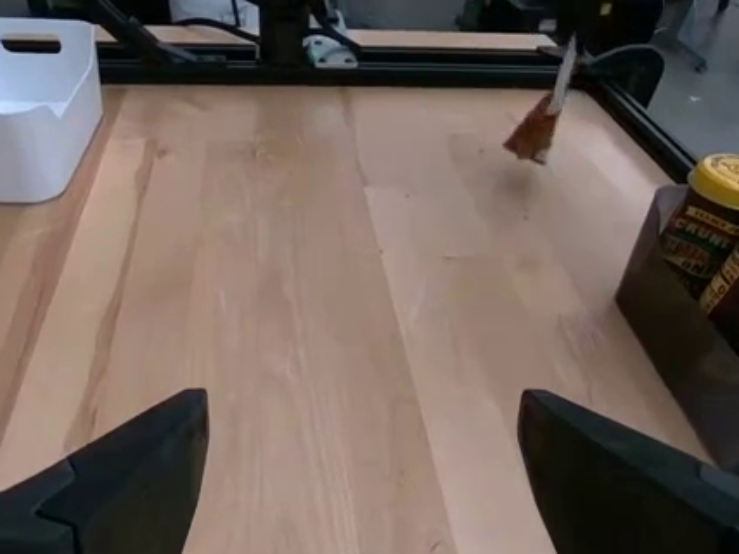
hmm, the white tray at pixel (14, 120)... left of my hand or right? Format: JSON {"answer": "left"}
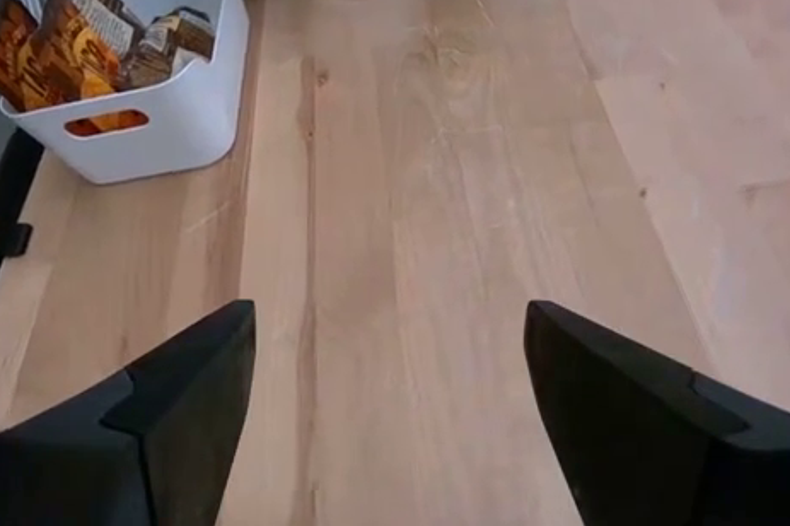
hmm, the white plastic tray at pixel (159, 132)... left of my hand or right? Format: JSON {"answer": "left"}
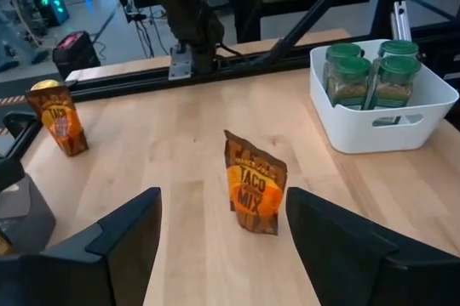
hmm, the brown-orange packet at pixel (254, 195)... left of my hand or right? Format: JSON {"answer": "right"}
